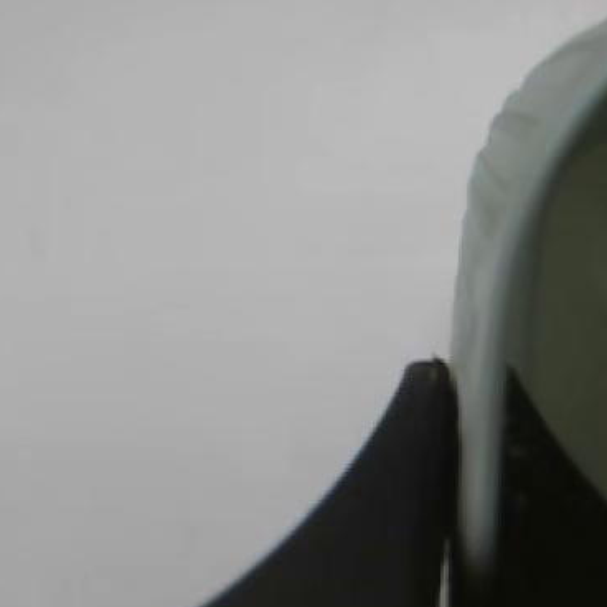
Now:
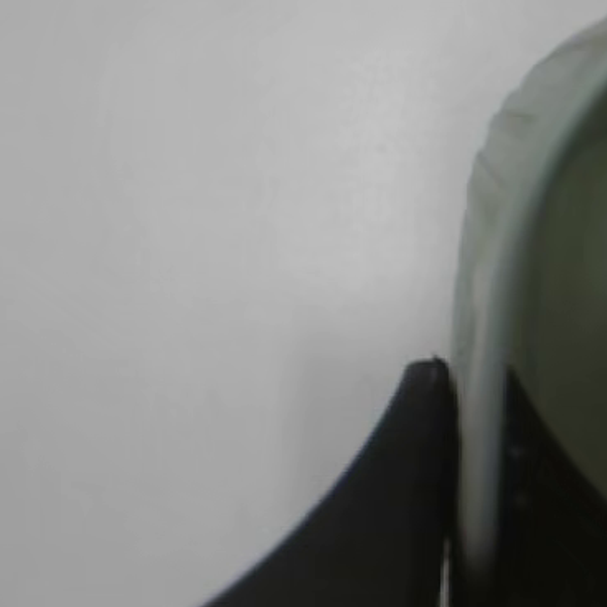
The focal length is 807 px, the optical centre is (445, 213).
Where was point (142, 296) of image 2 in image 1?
[383, 339]
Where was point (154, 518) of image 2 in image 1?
hidden
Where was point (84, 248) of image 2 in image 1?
[332, 304]
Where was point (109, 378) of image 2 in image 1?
[364, 412]
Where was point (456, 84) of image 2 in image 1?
out of view
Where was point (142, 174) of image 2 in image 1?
[371, 236]
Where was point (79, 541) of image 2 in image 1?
hidden
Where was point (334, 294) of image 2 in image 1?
hidden
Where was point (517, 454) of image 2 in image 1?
on the gripper
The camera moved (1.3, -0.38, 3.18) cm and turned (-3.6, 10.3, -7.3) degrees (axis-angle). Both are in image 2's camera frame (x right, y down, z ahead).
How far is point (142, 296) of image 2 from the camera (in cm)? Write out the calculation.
Match in image 1: (383, 339)
Lens distortion: small
With the camera's turn undone = (383, 339) rotated by (3.6, -10.3, 7.3) degrees = (222, 272)
Shift in x = 222 - 142 = 80 px
Pixels from centre = 222 - 445 = -223 px
Depth = (focal length × move right - pixels from centre × move ahead) / shift = (807 × 1.3 - (-223) × 3.18) / 80 = (1049.1 - (-709.14)) / 80 = 1758.24 / 80 = 22.0 cm
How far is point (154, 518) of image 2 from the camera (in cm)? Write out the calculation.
Match in image 1: hidden, so can't triangulate
Estimated depth ≈ 22.4 cm
